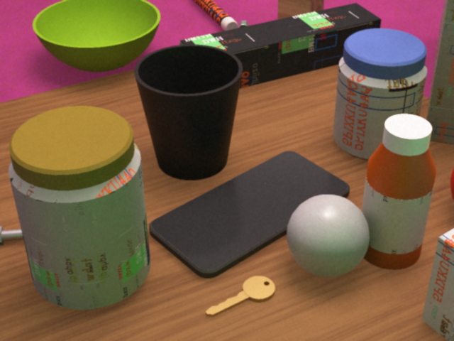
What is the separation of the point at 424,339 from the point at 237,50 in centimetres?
34.4

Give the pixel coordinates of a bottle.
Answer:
(399, 192)

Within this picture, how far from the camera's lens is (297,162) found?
618 millimetres

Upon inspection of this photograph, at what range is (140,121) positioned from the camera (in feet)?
2.254

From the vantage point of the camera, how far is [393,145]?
1.566 feet

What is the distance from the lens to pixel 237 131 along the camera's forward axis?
67.3cm

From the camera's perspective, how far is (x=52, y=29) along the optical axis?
0.787m

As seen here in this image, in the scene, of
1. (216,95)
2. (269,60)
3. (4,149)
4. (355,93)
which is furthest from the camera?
(269,60)

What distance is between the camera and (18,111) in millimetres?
703

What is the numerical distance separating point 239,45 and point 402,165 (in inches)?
11.19

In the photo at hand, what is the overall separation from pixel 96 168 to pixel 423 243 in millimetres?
255

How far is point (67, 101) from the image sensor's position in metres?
0.719

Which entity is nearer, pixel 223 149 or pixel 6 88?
pixel 223 149

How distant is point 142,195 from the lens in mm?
479

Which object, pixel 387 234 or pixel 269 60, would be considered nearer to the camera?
pixel 387 234

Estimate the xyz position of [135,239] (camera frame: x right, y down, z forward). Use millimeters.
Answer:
(-60, 45, 481)

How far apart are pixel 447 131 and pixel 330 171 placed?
0.113 m

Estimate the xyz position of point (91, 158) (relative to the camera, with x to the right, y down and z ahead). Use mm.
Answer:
(-80, -7, 438)

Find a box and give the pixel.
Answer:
[291,42]
